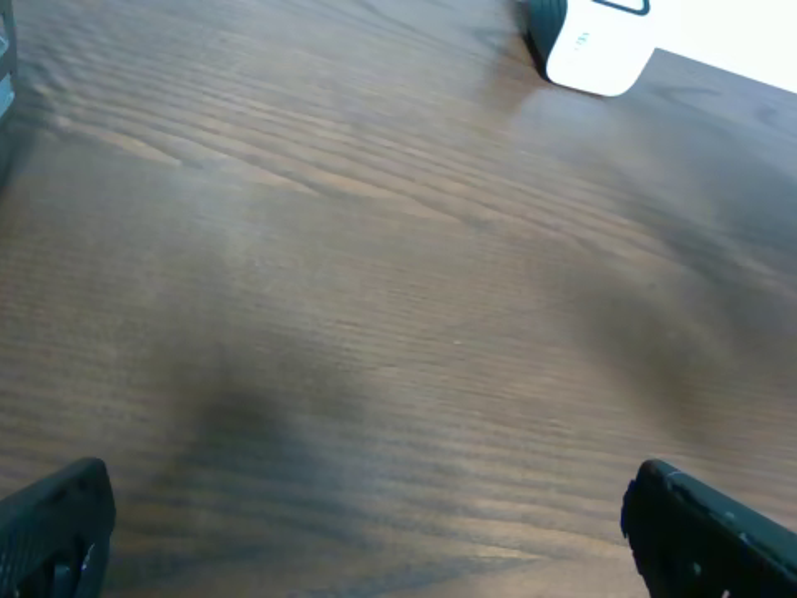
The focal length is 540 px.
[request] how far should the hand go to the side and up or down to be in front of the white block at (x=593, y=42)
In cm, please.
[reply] right: 18.2 centimeters, then up: 6.9 centimeters
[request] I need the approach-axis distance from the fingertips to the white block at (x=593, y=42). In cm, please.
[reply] about 40.3 centimeters
